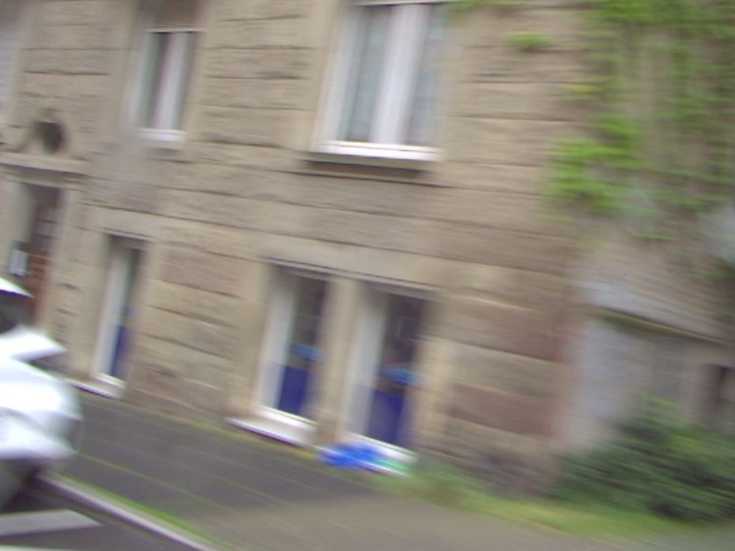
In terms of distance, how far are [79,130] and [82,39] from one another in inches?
45.4

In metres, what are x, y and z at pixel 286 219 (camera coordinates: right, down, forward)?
(-0.76, -0.53, 9.65)

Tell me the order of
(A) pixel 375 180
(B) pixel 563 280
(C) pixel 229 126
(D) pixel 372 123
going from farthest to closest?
(C) pixel 229 126 > (D) pixel 372 123 > (A) pixel 375 180 > (B) pixel 563 280

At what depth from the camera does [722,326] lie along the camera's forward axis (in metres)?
10.2

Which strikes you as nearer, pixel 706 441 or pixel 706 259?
pixel 706 441

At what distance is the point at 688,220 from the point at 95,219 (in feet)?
23.0

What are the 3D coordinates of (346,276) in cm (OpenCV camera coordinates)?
(-17, 2, 898)

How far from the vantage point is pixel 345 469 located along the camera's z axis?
8.42m

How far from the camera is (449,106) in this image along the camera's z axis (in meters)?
8.35

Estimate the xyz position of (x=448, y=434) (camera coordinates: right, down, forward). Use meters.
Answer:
(0.69, 1.31, 7.83)

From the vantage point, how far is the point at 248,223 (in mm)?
10026

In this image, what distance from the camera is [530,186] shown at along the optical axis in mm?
7661

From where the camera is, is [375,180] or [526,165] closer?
[526,165]

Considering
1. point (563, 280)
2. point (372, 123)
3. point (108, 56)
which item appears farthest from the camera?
point (108, 56)

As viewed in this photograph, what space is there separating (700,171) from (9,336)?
6635mm

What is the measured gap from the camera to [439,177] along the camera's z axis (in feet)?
27.2

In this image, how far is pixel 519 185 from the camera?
772 cm

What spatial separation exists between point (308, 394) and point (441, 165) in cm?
272

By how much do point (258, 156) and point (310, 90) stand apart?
3.04ft

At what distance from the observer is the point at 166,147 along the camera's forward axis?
11.0m

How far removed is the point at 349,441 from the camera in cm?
903

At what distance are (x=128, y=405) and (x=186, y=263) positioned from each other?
167 centimetres

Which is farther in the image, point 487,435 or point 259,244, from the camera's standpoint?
point 259,244
